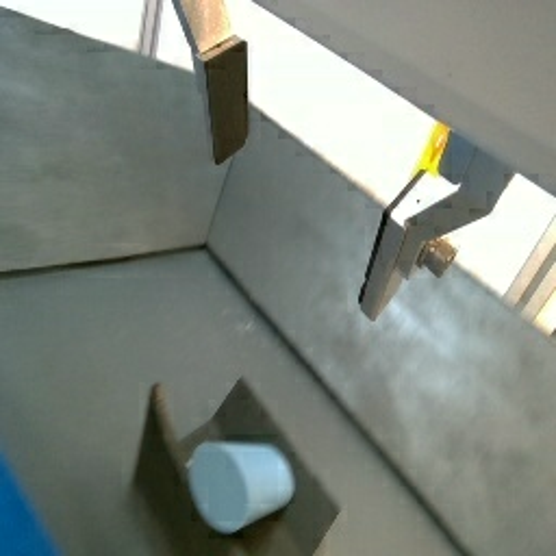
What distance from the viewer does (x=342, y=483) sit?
1.082 feet

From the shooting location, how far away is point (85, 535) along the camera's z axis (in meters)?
0.221

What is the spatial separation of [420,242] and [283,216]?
41.0 cm

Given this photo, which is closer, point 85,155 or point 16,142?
point 16,142

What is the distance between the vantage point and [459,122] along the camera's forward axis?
0.065m

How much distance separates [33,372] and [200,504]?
0.185 metres

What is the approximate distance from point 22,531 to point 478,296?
1.484 ft

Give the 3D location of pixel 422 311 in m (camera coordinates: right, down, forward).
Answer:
(0.184, 0.029, 0.413)

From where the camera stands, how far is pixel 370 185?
568 millimetres

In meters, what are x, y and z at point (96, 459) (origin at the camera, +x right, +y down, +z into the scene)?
(-0.132, 0.102, 0.255)

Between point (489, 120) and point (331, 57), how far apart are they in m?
0.603

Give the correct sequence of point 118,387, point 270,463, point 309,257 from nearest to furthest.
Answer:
1. point 270,463
2. point 118,387
3. point 309,257

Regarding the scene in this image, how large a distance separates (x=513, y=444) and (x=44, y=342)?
46.4cm

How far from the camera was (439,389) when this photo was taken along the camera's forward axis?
14.91 inches

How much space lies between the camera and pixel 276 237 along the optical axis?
492mm

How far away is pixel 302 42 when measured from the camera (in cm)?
62.7

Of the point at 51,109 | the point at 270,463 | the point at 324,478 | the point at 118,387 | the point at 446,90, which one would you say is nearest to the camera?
the point at 446,90

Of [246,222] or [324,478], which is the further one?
[246,222]

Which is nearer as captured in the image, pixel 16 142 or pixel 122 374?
pixel 122 374

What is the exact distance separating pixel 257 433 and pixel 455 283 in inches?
11.27

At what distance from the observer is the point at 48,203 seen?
362 millimetres

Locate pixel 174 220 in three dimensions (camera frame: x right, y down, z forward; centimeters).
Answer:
(-13.5, -6.3, 47.7)

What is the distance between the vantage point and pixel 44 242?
0.356 metres
